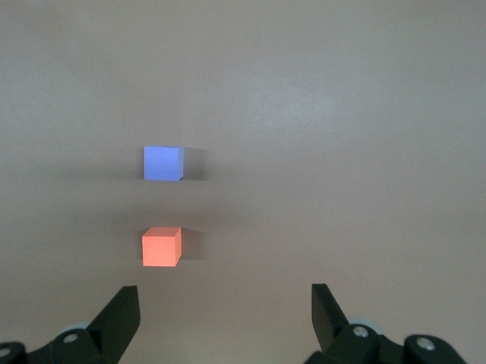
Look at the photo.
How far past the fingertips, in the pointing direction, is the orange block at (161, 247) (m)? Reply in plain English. Close to 0.381 meters.
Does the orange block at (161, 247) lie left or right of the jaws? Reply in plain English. Left, as far as I can tell.
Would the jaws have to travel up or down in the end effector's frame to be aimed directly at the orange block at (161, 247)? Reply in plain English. The gripper should go down.
